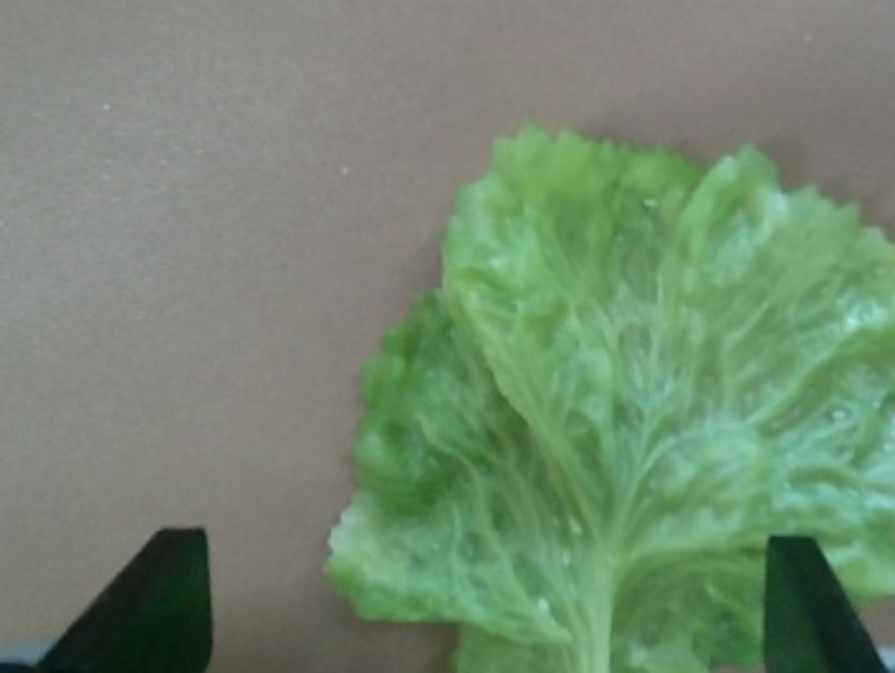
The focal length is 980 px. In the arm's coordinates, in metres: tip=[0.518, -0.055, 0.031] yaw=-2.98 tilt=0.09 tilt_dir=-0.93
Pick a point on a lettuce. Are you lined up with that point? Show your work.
Lettuce: pixel (668, 363)
Where the gripper would land: (502, 532)
Offset right in the image: about 0.030 m
Offset up in the image: about 0.031 m
Image right, in the arm's axes = (cos(yaw), sin(yaw)) = (cos(-2.98), sin(-2.98)) = (-0.987, -0.161)
Image up, in the arm's axes = (-sin(yaw), cos(yaw)) = (0.161, -0.987)
Move = offset right * image right + offset up * image up = 0.030 * (-0.987, -0.161) + 0.031 * (0.161, -0.987) = (-0.025, -0.035) m
Target = tip + move = (0.518, -0.055) + (-0.025, -0.035) = (0.493, -0.090) m
Length of the move = sqrt((-0.025)^2 + (-0.035)^2) = 0.043 m
Lined up (within 0.02 m)? 0.043 >= 0.02, so no
